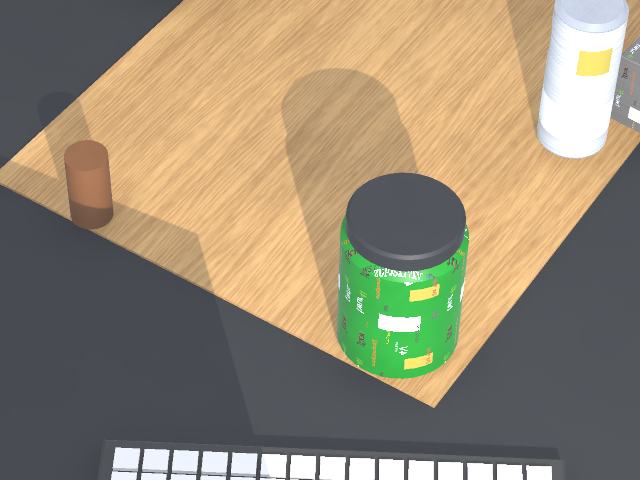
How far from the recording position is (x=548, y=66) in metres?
1.396

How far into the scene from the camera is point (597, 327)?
4.375ft

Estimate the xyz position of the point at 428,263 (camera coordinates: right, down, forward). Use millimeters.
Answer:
(69, 15, 1212)

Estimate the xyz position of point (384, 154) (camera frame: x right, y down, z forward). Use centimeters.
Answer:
(4.9, -6.5, 144.3)

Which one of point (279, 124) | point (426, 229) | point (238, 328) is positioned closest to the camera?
point (426, 229)

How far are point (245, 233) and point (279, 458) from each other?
21.3 cm

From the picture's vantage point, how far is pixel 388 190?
1.244 m

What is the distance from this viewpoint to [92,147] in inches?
53.43

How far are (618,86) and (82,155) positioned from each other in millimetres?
410

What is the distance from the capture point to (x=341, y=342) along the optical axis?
4.272 feet

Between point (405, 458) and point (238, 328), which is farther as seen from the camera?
point (238, 328)

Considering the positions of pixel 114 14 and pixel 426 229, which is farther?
pixel 114 14

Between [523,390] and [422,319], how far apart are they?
0.100m

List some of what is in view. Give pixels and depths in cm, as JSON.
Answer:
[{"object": "cylinder", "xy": [88, 184], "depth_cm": 135.1}, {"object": "jar", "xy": [401, 275], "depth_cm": 121.7}]

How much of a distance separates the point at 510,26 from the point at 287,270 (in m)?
0.320

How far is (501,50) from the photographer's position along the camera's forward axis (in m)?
1.524

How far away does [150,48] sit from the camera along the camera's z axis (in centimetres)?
151.9

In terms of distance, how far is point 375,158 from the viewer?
1.439 meters
